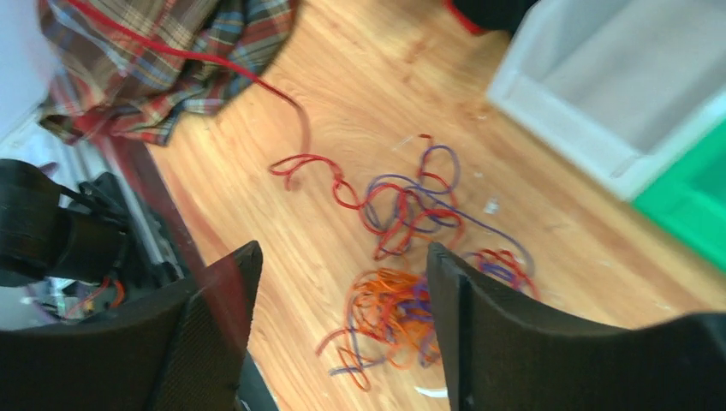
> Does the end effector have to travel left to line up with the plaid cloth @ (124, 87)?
yes
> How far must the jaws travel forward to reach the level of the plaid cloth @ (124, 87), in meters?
about 0.266 m
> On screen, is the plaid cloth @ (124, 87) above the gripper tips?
yes
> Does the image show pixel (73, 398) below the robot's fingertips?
yes
